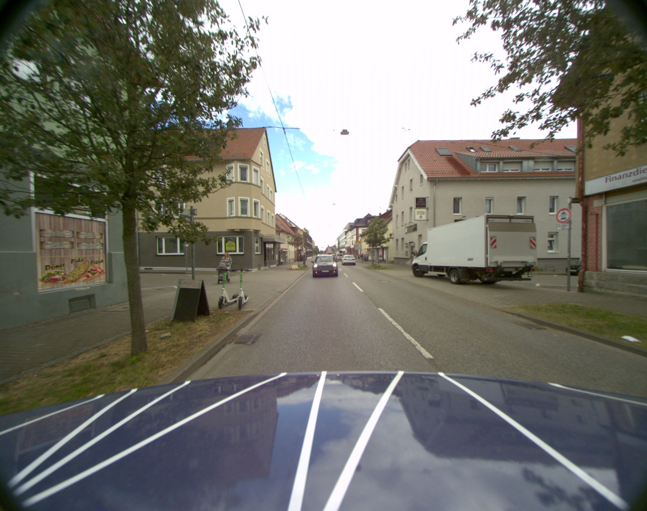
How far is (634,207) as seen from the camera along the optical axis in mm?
6917

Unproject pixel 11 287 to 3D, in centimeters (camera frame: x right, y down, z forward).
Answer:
(-649, 61, 472)

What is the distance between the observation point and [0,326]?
14.9ft

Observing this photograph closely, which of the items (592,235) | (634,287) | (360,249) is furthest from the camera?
(360,249)

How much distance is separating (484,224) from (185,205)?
10.4m

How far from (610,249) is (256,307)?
1174 centimetres

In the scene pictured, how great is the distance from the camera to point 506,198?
65.2ft

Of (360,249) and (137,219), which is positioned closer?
(137,219)

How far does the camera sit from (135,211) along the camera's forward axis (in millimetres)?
3550

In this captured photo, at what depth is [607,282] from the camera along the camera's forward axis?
24.5 ft

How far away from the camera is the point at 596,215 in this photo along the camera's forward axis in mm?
7804

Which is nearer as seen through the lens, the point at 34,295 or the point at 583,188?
the point at 34,295

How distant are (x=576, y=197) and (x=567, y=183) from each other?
17237mm

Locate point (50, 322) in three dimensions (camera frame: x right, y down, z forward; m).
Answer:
(-6.45, 1.51, 5.33)

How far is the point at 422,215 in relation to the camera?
20.1 meters

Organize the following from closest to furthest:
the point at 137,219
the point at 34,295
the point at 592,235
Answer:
1. the point at 137,219
2. the point at 34,295
3. the point at 592,235

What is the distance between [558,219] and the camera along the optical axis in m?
8.95

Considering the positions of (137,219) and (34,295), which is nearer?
(137,219)

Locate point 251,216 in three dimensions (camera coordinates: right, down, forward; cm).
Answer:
(-651, -362, 2007)

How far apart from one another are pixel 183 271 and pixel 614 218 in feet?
82.4

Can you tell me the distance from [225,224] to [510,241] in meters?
19.8

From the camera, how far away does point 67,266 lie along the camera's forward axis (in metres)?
5.84

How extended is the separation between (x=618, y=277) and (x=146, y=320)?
1416 cm
